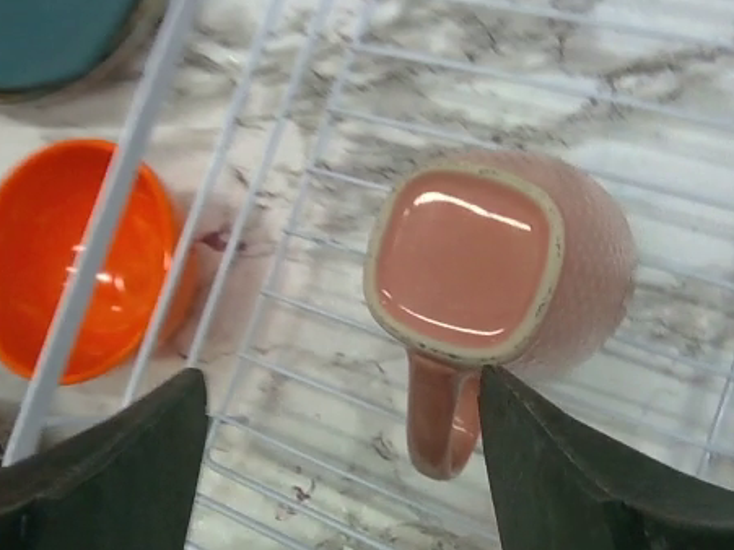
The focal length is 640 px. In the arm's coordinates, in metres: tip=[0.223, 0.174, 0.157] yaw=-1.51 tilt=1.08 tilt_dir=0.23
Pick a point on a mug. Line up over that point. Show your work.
Mug: at (498, 257)
Spot straight below the gripper: (454, 400)
Error right in the image ≈ 0.037 m
Error up in the image ≈ 0.028 m
Image right, in the arm's axes = (cos(yaw), sin(yaw)) = (cos(-1.51), sin(-1.51)) = (0.061, -0.998)
Image up, in the arm's axes = (-sin(yaw), cos(yaw)) = (0.998, 0.061)
Move = error right * image right + error up * image up = 0.037 * (0.061, -0.998) + 0.028 * (0.998, 0.061) = (0.030, -0.035) m
Goal = tip + move = (0.223, 0.174) + (0.030, -0.035) = (0.253, 0.139) m
Distance to move = sqrt(0.030^2 + (-0.035)^2) = 0.046 m
Already lined up (within 0.02 m)? 0.046 >= 0.02, so no
